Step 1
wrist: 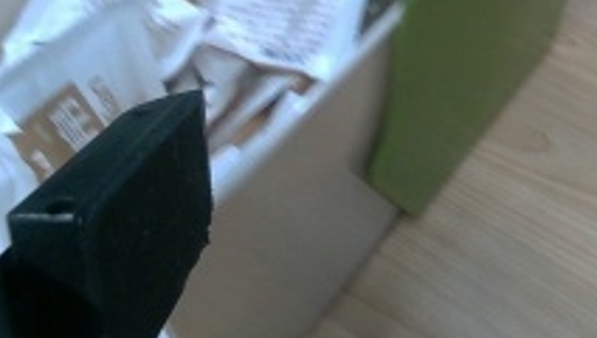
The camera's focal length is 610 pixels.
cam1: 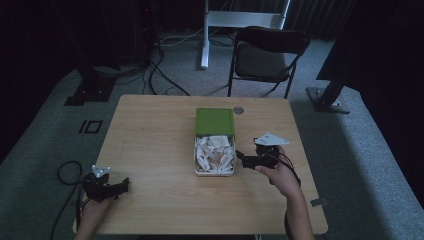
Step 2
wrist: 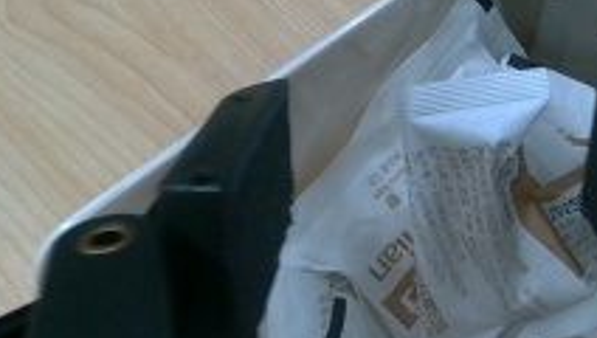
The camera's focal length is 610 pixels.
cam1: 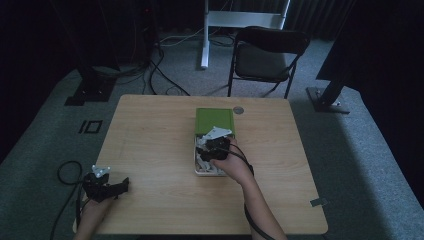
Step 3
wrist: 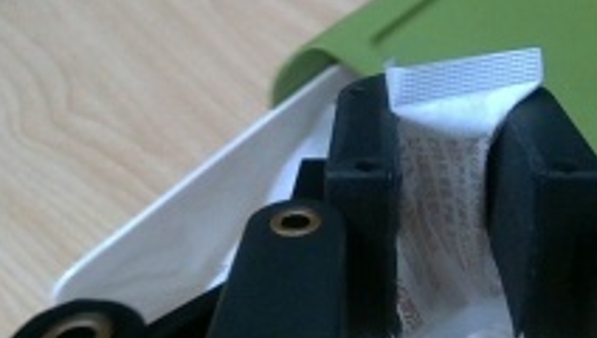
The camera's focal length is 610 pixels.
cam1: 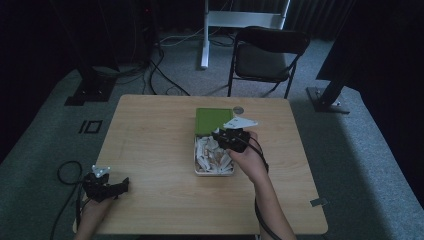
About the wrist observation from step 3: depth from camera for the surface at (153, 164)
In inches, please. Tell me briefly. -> The camera is 12 in from the surface at (153, 164).
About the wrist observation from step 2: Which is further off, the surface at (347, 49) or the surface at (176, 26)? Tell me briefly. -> Probably the surface at (176, 26).
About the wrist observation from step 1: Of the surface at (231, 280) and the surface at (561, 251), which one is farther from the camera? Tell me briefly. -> The surface at (561, 251) sits farther back.
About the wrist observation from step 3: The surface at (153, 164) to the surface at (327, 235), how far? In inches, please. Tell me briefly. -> Just about 10 in.
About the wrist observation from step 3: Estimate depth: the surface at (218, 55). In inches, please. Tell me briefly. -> Roughly 14 in from the viewpoint.
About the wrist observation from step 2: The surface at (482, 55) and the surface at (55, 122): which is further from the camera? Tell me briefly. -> the surface at (55, 122)
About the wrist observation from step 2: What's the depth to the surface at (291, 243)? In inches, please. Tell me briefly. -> Estimated at 5 in.
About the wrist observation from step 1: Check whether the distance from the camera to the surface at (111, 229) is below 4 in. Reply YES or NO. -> YES.
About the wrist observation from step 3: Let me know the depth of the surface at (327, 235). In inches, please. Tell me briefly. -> Estimated at 3 in.
